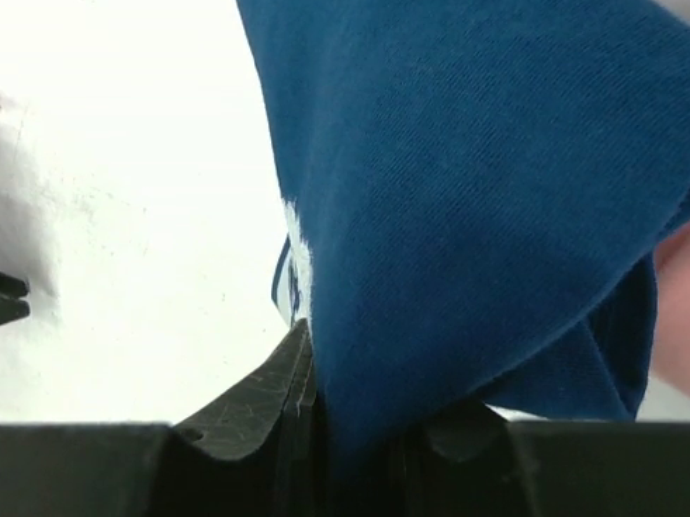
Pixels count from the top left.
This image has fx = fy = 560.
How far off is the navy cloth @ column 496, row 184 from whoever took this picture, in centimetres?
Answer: 8.5 centimetres.
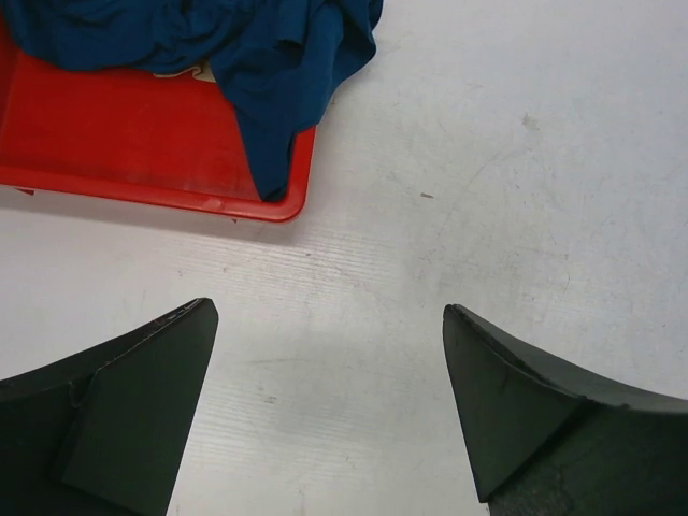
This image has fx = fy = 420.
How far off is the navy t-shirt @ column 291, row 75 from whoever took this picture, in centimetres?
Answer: 32.9 centimetres.
